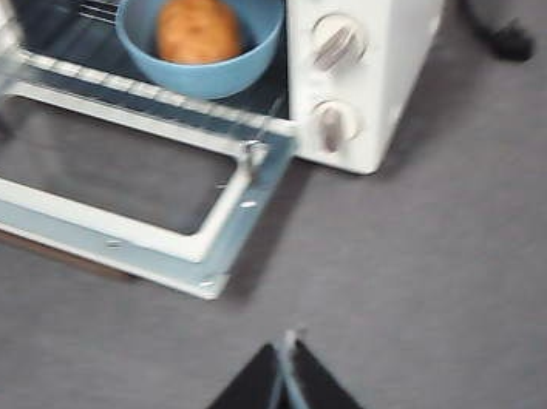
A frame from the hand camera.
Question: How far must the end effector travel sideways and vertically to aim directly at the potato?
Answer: 6.0 centimetres left / 2.4 centimetres up

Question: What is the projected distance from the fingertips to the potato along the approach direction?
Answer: 39.1 centimetres

